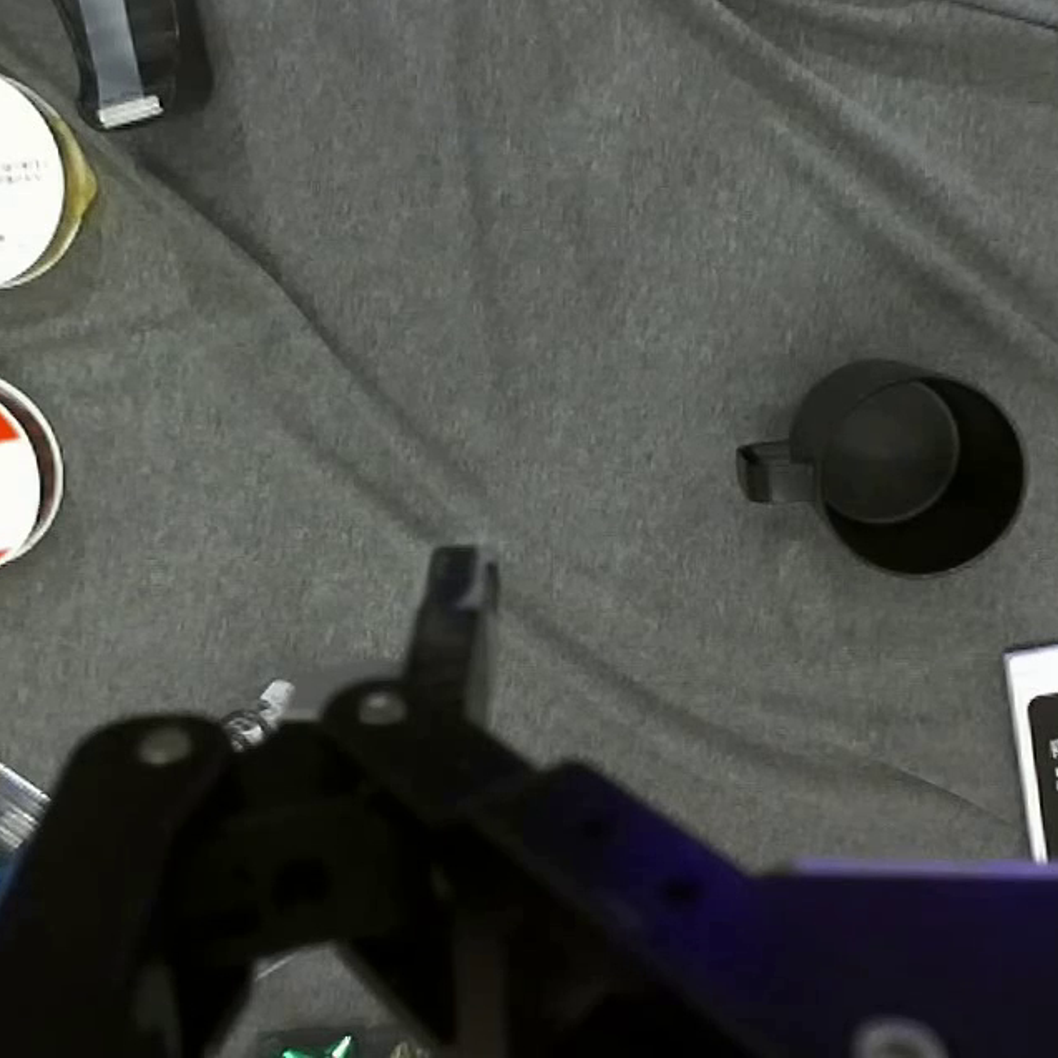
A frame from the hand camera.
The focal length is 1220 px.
A grasp on the black cup at pixel <902, 454> requires a jaw opening of about 10.7 cm.
